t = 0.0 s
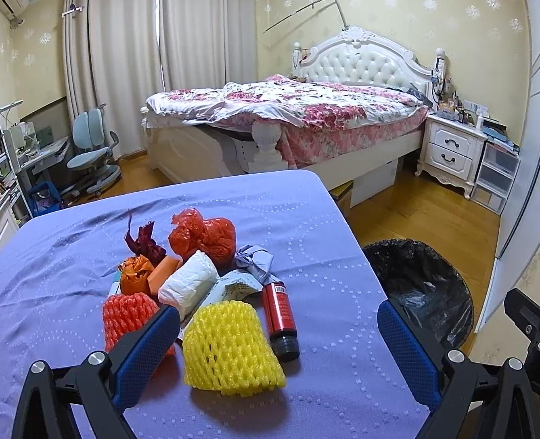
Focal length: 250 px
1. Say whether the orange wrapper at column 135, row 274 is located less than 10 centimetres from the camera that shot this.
Nope
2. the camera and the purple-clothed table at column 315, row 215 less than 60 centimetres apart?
Yep
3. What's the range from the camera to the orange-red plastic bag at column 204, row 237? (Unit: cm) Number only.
24.7
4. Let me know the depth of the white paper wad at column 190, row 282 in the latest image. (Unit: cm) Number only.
20.4
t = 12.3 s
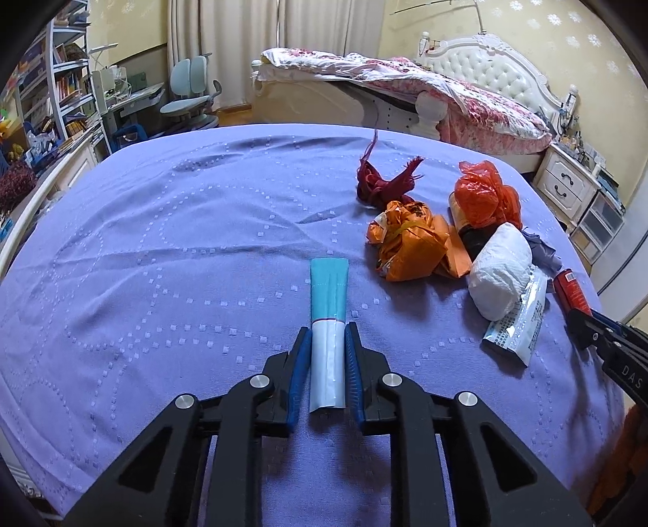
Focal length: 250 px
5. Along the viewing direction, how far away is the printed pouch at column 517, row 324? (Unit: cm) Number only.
11.5
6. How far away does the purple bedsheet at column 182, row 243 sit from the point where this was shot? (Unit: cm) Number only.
16.1
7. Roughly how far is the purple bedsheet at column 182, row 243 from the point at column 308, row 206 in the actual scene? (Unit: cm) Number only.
10.2
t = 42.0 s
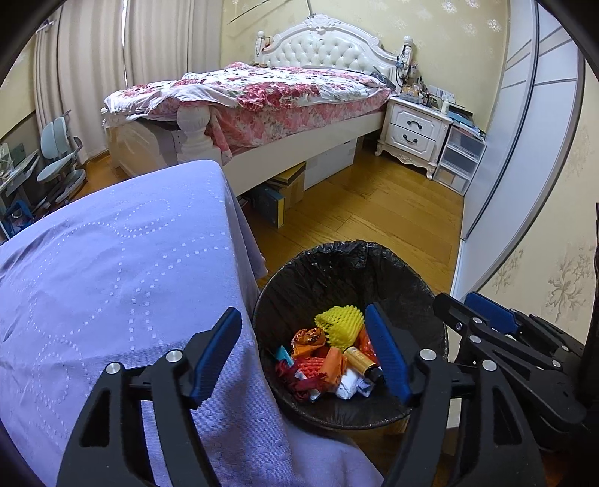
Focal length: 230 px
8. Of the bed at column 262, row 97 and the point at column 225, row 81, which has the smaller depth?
bed at column 262, row 97
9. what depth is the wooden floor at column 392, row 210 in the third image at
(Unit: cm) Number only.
124.2
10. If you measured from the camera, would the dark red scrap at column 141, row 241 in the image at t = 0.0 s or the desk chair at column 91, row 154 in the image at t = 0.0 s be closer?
dark red scrap
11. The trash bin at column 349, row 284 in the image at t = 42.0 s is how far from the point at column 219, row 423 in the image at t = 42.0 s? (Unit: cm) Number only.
30.1
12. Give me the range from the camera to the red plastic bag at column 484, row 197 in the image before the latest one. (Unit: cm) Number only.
14.2
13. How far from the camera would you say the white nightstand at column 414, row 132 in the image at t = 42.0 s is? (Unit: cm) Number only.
143.7
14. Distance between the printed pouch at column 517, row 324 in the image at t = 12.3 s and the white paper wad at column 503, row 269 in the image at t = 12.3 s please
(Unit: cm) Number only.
3.7
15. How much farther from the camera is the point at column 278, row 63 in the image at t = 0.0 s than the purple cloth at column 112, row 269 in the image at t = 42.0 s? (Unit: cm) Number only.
285.1
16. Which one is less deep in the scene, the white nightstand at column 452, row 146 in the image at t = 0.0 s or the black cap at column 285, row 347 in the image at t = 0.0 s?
black cap
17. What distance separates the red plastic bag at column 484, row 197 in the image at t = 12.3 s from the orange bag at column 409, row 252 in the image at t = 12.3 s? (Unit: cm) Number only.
7.8
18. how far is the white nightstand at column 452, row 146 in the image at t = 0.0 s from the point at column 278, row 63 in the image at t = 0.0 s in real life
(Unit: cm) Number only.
257.8
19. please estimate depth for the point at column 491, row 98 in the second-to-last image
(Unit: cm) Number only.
111.9
